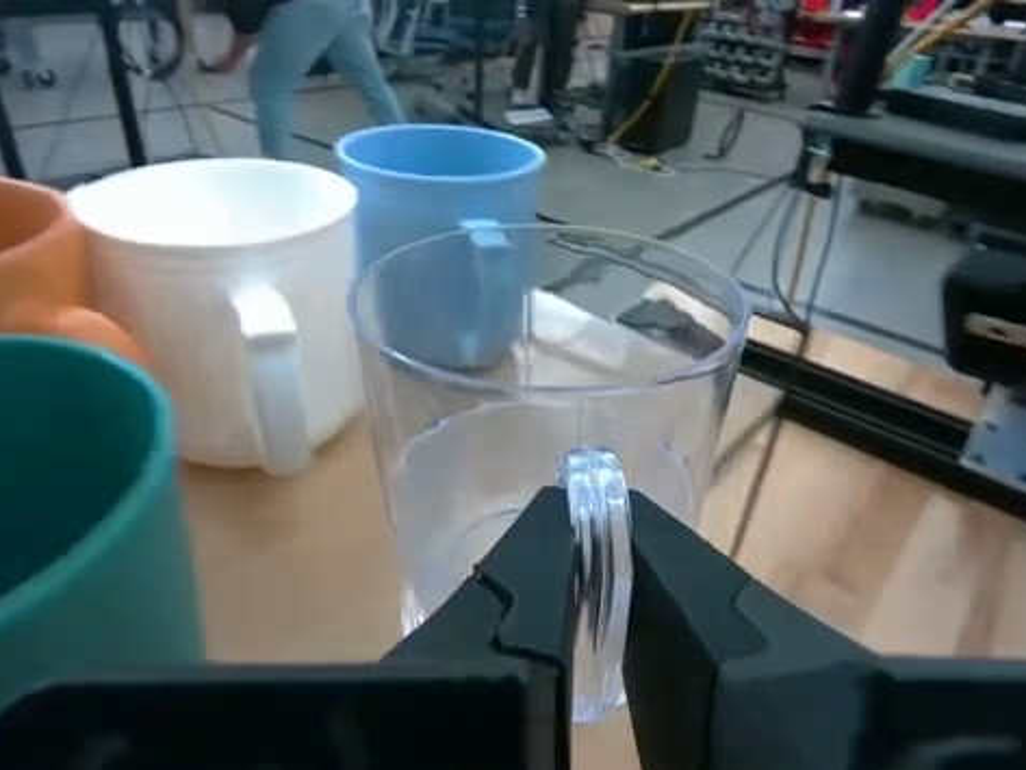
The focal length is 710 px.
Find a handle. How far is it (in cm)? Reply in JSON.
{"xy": [261, 304], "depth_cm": 19.7}
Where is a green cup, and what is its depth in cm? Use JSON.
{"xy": [9, 625], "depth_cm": 8.3}
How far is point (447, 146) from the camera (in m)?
0.324
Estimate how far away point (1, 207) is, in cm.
20.7
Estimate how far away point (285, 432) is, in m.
0.199
